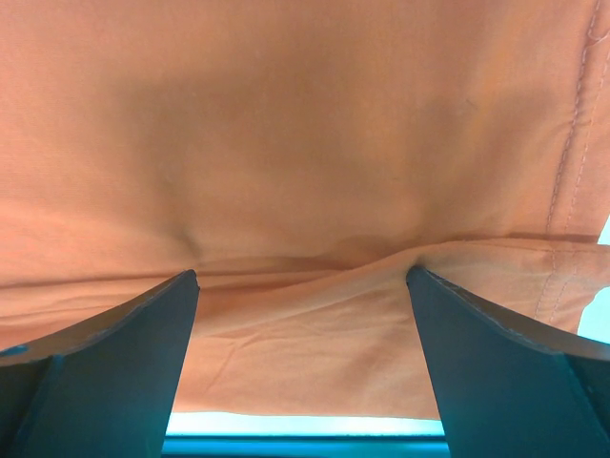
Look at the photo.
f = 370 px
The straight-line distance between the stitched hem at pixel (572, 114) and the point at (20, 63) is 16.9 centimeters.
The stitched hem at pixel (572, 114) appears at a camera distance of 11.0 centimeters.
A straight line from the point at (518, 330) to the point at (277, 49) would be 9.7 centimeters long.
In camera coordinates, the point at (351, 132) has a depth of 12.1 centimeters.
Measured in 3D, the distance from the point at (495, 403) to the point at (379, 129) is 8.3 centimeters.
